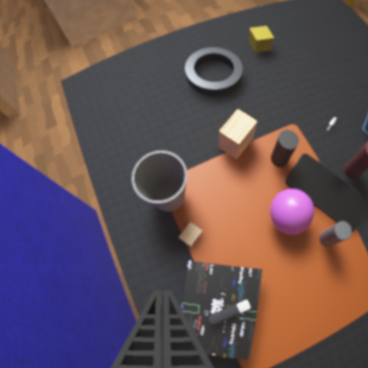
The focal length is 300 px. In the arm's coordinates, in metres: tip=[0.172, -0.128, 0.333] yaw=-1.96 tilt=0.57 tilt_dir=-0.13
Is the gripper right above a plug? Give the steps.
Plug: pixel (228, 313)
Where the gripper would land: (196, 290)
Error right in the image ≈ 0.042 m
Error up in the image ≈ -0.030 m
Image right, in the arm's axes = (cos(yaw), sin(yaw)) = (cos(-1.96), sin(-1.96)) = (-0.379, -0.925)
Image up, in the arm's axes = (-sin(yaw), cos(yaw)) = (0.925, -0.379)
Move = error right * image right + error up * image up = 0.042 * (-0.379, -0.925) + (-0.030) * (0.925, -0.379) = (-0.044, -0.027) m
Goal = tip + move = (0.172, -0.128) + (-0.044, -0.027) = (0.128, -0.155) m
Distance to move = sqrt((-0.044)^2 + (-0.027)^2) = 0.052 m
Lined up (within 0.02 m)? 0.052 >= 0.02, so no
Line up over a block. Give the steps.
Block: pixel (190, 234)
Where the gripper would land: (196, 290)
Error right in the image ≈ -0.010 m
Error up in the image ≈ 0.083 m
Image right, in the arm's axes = (cos(yaw), sin(yaw)) = (cos(-1.96), sin(-1.96)) = (-0.379, -0.925)
Image up, in the arm's axes = (-sin(yaw), cos(yaw)) = (0.925, -0.379)
Move = error right * image right + error up * image up = -0.010 * (-0.379, -0.925) + 0.083 * (0.925, -0.379) = (0.081, -0.022) m
Goal = tip + move = (0.172, -0.128) + (0.081, -0.022) = (0.253, -0.150) m
Distance to move = sqrt(0.081^2 + (-0.022)^2) = 0.084 m
Lined up to begin with (within 0.02 m)? 0.084 >= 0.02, so no
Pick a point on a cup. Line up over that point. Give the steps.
Cup: pixel (160, 179)
Where the gripper would land: (196, 290)
Error right in the image ≈ -0.056 m
Error up in the image ≈ 0.173 m
Image right, in the arm's axes = (cos(yaw), sin(yaw)) = (cos(-1.96), sin(-1.96)) = (-0.379, -0.925)
Image up, in the arm's axes = (-sin(yaw), cos(yaw)) = (0.925, -0.379)
Move = error right * image right + error up * image up = -0.056 * (-0.379, -0.925) + 0.173 * (0.925, -0.379) = (0.181, -0.014) m
Goal = tip + move = (0.172, -0.128) + (0.181, -0.014) = (0.353, -0.142) m
Distance to move = sqrt(0.181^2 + (-0.014)^2) = 0.182 m
Lined up to begin with (within 0.02 m)? 0.182 >= 0.02, so no
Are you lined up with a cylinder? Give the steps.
Cylinder: pixel (335, 234)
Where the gripper would land: (196, 290)
Error right in the image ≈ 0.195 m
Error up in the image ≈ 0.066 m
Image right, in the arm's axes = (cos(yaw), sin(yaw)) = (cos(-1.96), sin(-1.96)) = (-0.379, -0.925)
Image up, in the arm's axes = (-sin(yaw), cos(yaw)) = (0.925, -0.379)
Move = error right * image right + error up * image up = 0.195 * (-0.379, -0.925) + 0.066 * (0.925, -0.379) = (-0.013, -0.205) m
Goal = tip + move = (0.172, -0.128) + (-0.013, -0.205) = (0.159, -0.333) m
Distance to move = sqrt((-0.013)^2 + (-0.205)^2) = 0.205 m
Lined up (within 0.02 m)? 0.205 >= 0.02, so no
